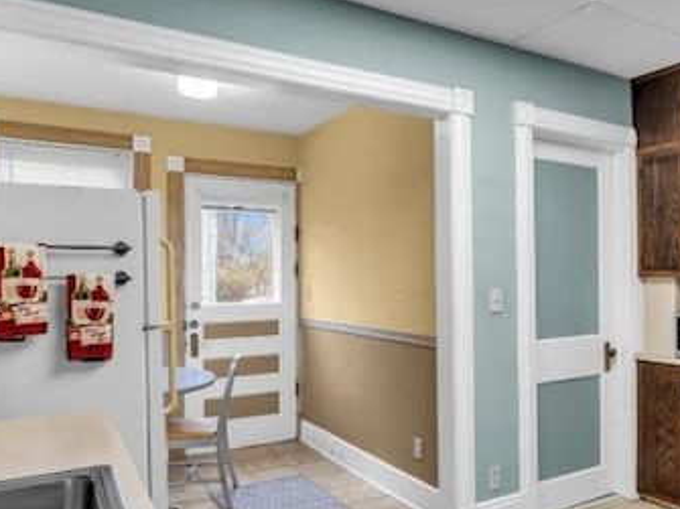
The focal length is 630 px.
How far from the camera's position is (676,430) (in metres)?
3.20

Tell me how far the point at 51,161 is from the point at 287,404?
8.02 feet

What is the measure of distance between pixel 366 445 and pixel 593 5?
2974mm

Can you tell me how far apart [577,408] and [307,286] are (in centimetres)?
245

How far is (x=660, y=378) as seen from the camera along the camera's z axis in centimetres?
331

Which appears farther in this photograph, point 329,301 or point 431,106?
point 329,301

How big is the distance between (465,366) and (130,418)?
1492mm

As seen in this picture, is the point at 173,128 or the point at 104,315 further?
the point at 173,128

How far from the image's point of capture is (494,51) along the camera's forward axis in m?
3.11

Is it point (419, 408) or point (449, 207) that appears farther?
point (419, 408)

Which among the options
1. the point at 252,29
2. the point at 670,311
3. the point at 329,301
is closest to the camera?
the point at 252,29

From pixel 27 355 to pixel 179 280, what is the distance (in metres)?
2.17

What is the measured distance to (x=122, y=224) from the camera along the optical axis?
2928 millimetres

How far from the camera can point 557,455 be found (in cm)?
339

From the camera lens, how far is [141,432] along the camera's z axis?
2.91m

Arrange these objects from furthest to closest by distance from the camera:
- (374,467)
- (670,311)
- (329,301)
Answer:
(329,301) → (374,467) → (670,311)

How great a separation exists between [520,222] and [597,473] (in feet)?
5.33

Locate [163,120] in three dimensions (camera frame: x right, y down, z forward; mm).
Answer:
(-1239, -972, 4895)

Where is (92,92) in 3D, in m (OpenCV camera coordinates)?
(-1.53, -1.03, 4.36)

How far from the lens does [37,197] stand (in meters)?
2.81

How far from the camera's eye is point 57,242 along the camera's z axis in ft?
9.25

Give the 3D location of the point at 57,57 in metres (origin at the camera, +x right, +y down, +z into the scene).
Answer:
(-1.49, -1.07, 3.77)

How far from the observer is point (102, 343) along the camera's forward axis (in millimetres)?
2790
